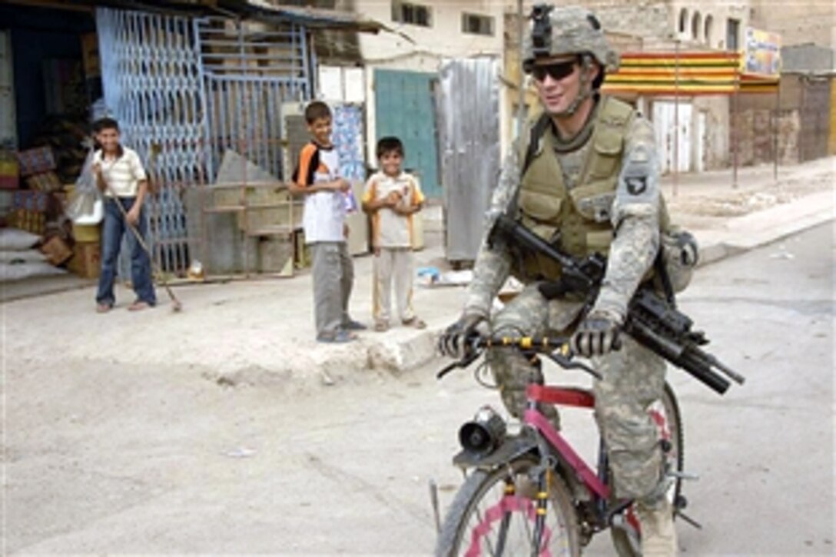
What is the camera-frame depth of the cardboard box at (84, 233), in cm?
902.3
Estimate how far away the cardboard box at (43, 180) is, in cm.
1010.2
